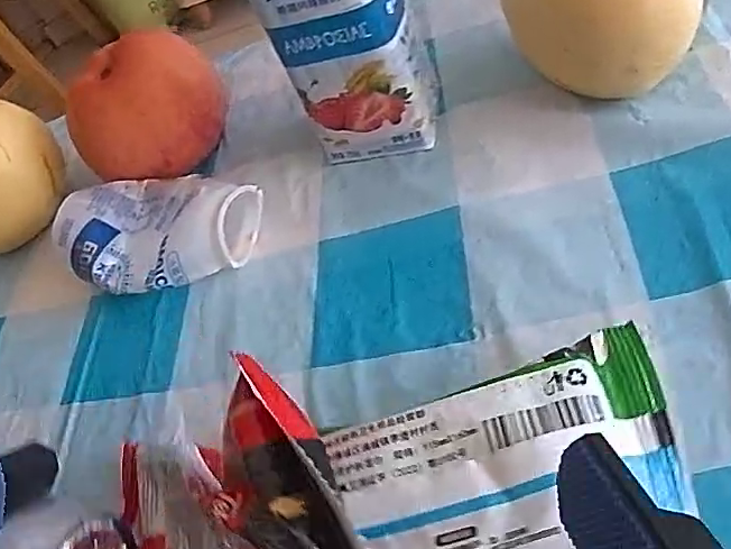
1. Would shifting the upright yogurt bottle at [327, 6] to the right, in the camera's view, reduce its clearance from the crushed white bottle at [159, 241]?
No
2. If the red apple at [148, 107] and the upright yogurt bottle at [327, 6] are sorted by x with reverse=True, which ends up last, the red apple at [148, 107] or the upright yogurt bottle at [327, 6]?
The red apple
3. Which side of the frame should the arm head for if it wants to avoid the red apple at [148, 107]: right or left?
Right
